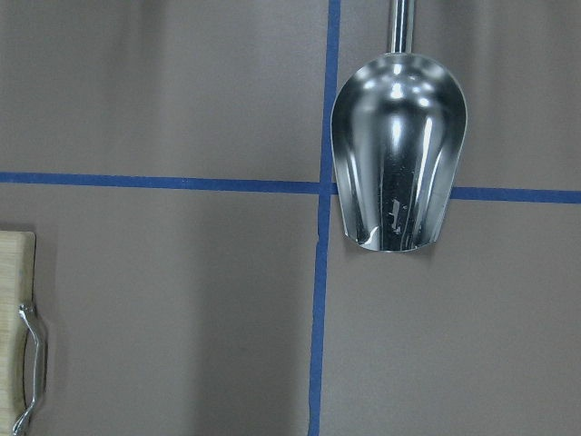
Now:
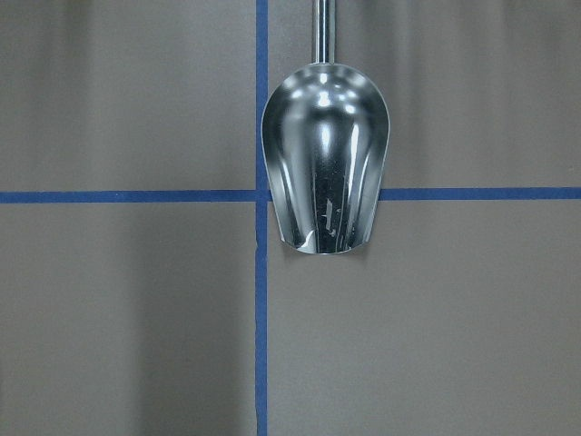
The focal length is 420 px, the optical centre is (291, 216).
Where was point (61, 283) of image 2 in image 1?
[127, 265]
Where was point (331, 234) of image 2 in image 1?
[396, 232]
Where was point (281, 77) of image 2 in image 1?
[353, 68]
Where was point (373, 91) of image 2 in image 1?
[451, 83]
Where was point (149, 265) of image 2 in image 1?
[211, 252]
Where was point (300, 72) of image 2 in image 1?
[374, 62]
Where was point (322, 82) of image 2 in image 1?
[396, 73]
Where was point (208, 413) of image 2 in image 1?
[261, 403]
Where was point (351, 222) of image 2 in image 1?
[419, 220]
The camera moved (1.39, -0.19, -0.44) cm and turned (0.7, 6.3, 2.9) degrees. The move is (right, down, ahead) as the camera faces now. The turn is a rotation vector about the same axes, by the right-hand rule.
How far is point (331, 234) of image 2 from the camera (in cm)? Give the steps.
In image 1: (396, 232)
Lens distortion: small
Corrected for the turn = (396, 232) rotated by (-0.7, -6.3, -2.9) degrees = (349, 233)
Disparity in x = 349 - 331 = 18 px
Pixels from centre = 349 - 291 = 58 px
Depth = (focal length × move right - pixels from centre × move ahead) / disparity = (420 × 1.39 - 58 × (-0.44)) / 18 = (583.8 - (-25.52)) / 18 = 609.32 / 18 = 33.9 cm
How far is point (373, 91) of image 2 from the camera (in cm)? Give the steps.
In image 1: (451, 83)
Lens distortion: small
Corrected for the turn = (451, 83) rotated by (-0.7, -6.3, -2.9) degrees = (393, 87)
Disparity in x = 393 - 373 = 20 px
Pixels from centre = 393 - 291 = 102 px
Depth = (focal length × move right - pixels from centre × move ahead) / disparity = (420 × 1.39 - 102 × (-0.44)) / 20 = (583.8 - (-44.88)) / 20 = 628.68 / 20 = 31.4 cm
